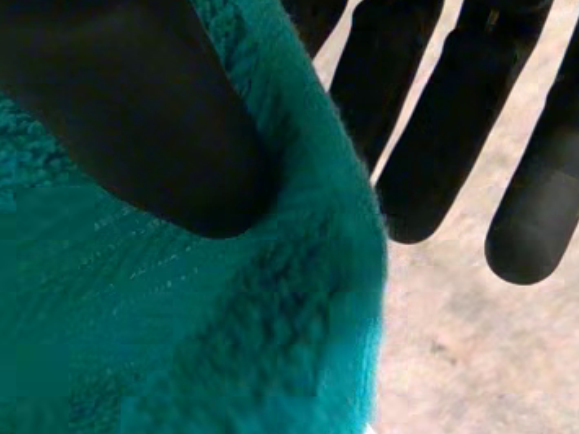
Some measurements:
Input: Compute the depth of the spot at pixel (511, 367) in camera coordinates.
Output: 57.5 centimetres.
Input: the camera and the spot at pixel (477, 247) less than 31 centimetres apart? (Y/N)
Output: N.
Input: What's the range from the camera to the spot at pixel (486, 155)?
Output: 56.6 centimetres.
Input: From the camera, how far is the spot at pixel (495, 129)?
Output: 56.3 centimetres.
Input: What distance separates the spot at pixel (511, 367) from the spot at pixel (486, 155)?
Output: 19.5 centimetres.
